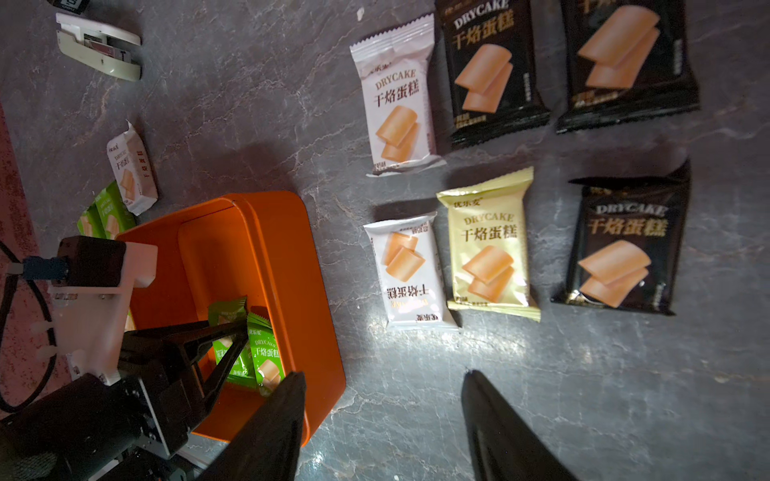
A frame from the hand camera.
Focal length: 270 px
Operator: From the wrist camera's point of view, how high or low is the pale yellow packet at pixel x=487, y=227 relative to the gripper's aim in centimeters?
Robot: 1.9 centimeters up
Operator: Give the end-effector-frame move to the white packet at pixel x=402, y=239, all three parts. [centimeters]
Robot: 1.4 centimeters right, then 0.2 centimeters up, then 10.4 centimeters forward
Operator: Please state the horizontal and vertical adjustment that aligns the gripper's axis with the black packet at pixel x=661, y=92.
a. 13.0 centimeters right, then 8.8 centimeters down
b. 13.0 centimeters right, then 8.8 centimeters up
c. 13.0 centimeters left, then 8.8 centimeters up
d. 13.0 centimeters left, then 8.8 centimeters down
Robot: b
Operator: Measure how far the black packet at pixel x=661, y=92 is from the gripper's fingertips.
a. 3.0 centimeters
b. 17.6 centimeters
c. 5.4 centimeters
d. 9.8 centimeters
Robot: b
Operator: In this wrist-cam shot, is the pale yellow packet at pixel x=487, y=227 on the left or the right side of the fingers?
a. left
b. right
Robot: b
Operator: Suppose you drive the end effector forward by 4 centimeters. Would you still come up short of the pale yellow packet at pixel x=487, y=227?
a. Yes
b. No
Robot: a
